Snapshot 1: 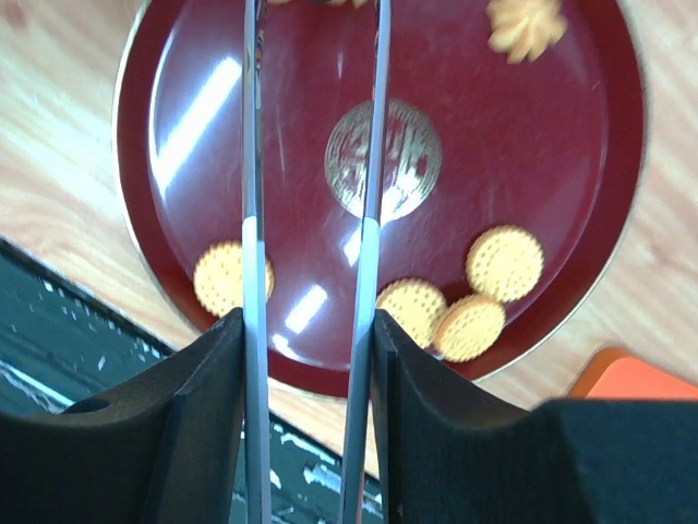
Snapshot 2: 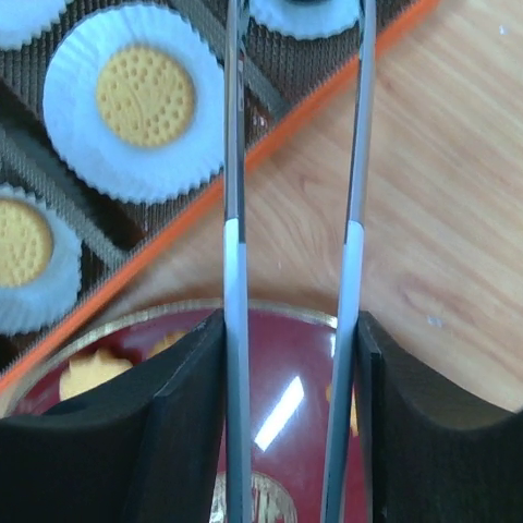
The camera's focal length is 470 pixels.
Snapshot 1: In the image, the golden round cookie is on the right.
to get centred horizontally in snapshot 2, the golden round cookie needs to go right.
